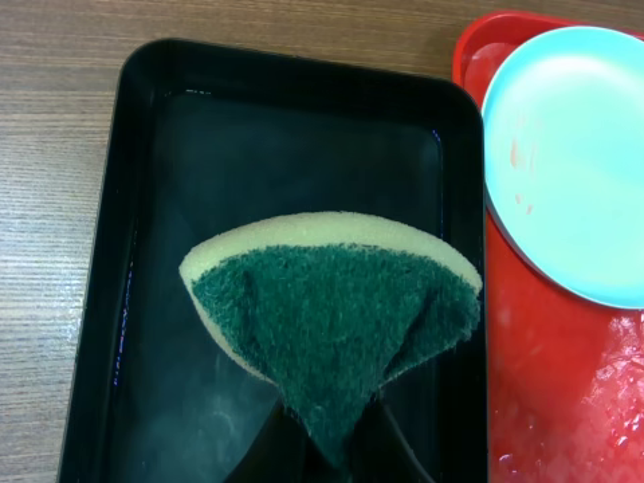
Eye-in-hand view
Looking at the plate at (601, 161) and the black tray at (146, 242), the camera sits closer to the black tray.
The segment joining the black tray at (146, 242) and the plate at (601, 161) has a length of 11.5 inches.
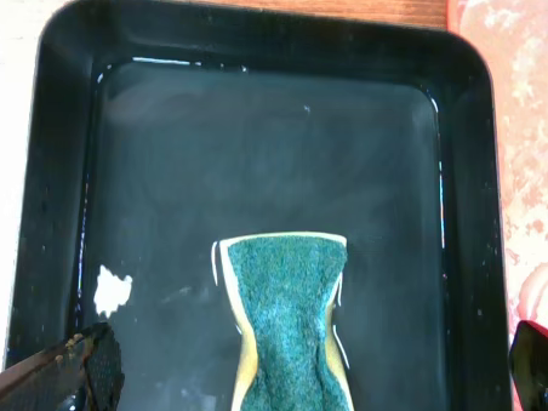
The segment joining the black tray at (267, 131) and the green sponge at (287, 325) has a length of 3.7 inches.
